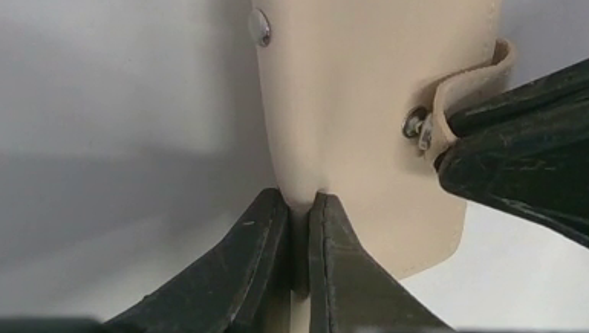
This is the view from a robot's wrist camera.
the depth at the spot at 533,286? Reply in plain English.
Answer: Looking through the camera, the spot at 533,286 is about 10.5 in away.
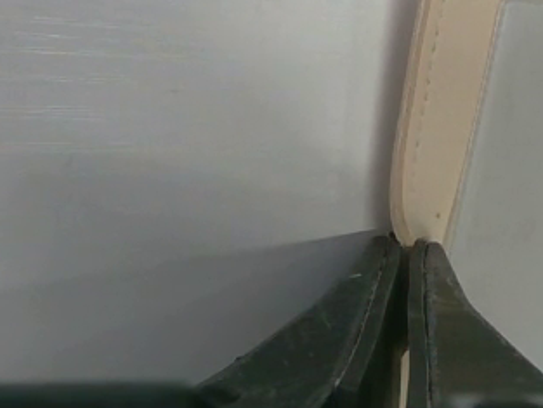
the depth at the spot at 278,14? Reply in plain English.
Answer: Looking through the camera, the spot at 278,14 is about 5.0 in away.
